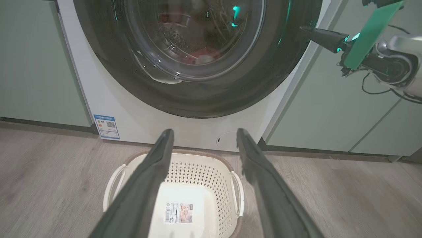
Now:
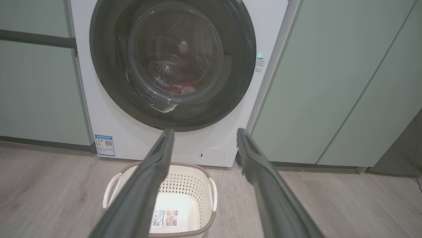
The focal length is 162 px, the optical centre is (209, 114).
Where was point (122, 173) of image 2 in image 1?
[126, 164]
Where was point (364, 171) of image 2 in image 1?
[397, 160]
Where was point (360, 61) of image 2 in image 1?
out of view
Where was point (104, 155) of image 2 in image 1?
[107, 137]
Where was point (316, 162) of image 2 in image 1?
[349, 150]
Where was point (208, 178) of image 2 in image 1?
[230, 171]
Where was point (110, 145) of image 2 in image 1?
[113, 126]
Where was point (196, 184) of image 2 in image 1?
[214, 175]
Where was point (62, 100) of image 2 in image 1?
[49, 74]
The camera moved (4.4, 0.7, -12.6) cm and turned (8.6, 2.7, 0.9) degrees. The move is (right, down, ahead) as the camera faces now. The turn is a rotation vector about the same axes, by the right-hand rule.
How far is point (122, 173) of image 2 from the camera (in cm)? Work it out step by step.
Match in image 1: (126, 164)
Lens distortion: small
Without the rotation = (126, 164) rotated by (-8.6, -2.7, -0.9) degrees = (112, 195)
Shift in y = 195 − 173 = 22 px
Pixels from centre = 195 − 114 = 81 px
Depth = (focal length × move down − pixels from centre × move ahead) / shift = (162 × 0.7 − 81 × (-12.6)) / 22 = (113.4 − (-1020.6)) / 22 = 1134 / 22 = 51.5 cm
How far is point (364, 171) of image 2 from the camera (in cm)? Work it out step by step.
Match in image 1: (397, 160)
Lens distortion: too large to triangulate
Depth ≈ 98.4 cm
